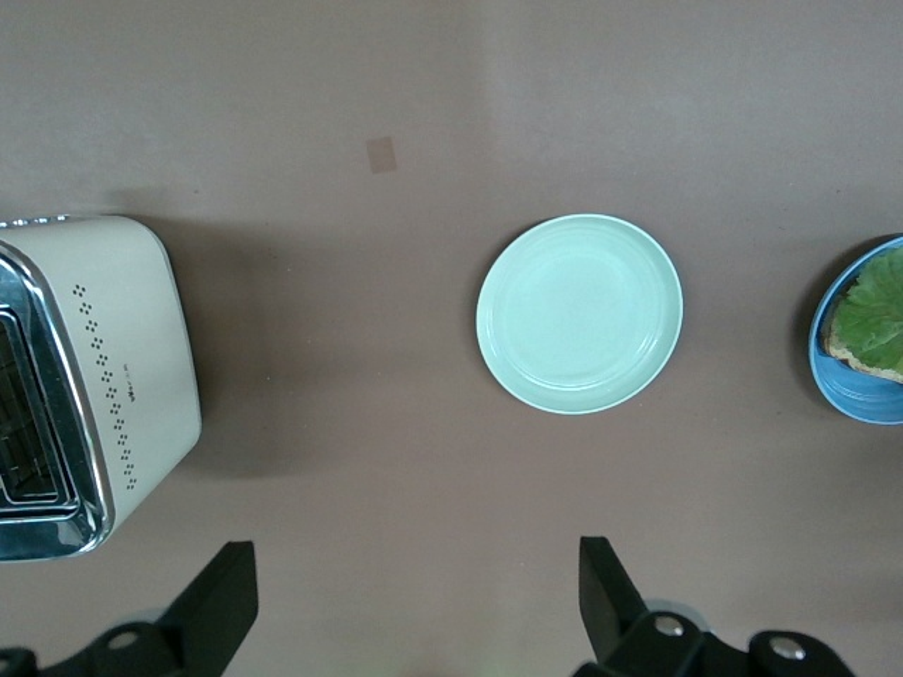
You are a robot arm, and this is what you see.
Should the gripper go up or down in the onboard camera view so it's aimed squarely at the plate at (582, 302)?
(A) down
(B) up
B
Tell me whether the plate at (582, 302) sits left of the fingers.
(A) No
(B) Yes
A
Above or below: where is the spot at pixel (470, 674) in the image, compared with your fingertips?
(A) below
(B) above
A
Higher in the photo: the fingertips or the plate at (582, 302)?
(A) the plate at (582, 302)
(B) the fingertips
A
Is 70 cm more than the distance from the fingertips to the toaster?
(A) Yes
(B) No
A
